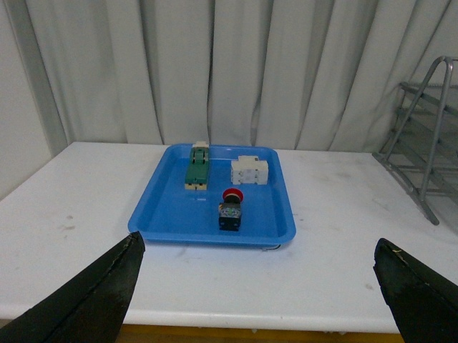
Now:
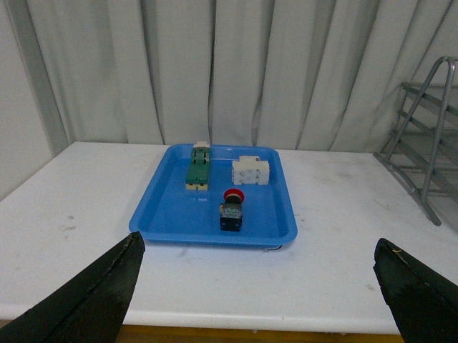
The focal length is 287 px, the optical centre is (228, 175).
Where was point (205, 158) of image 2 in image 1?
[204, 158]
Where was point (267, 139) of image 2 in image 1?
[266, 139]
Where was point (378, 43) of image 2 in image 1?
[376, 43]
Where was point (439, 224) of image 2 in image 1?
[437, 223]
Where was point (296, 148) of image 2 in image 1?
[295, 148]
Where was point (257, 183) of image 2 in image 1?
[256, 183]
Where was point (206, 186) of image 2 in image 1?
[205, 185]
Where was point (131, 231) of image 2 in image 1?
[130, 231]
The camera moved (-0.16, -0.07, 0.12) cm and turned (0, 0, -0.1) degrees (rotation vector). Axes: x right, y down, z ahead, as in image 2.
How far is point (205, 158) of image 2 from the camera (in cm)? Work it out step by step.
Match in image 1: (204, 158)
Lens distortion: small
Without the rotation = (204, 158) rotated by (0, 0, 0.1) degrees = (204, 158)
Parallax in x = 204 - 205 = -1 px, too small to triangulate
Depth ≈ 61.4 cm
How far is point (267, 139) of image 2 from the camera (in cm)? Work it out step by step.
Match in image 1: (266, 139)
Lens distortion: small
Without the rotation = (266, 139) rotated by (0, 0, 0.1) degrees = (266, 139)
Parallax in x = 266 - 267 = -1 px, too small to triangulate
Depth ≈ 72.1 cm
